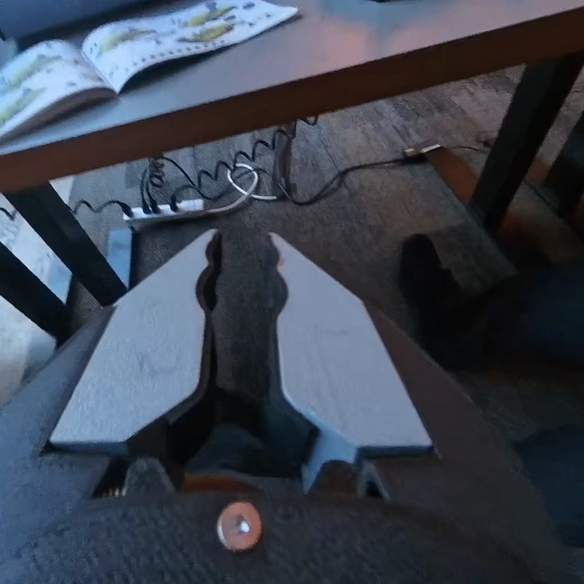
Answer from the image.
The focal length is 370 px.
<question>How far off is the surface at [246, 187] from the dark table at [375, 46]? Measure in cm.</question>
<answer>~99.2cm</answer>
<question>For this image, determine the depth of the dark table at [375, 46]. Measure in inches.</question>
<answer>~10.7in</answer>
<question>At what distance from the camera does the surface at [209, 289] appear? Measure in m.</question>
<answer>~0.102m</answer>
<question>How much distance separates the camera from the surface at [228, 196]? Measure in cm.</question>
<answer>~120.1cm</answer>
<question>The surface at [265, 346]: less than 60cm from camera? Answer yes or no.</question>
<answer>no</answer>
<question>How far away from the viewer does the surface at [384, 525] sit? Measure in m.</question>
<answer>~0.054m</answer>
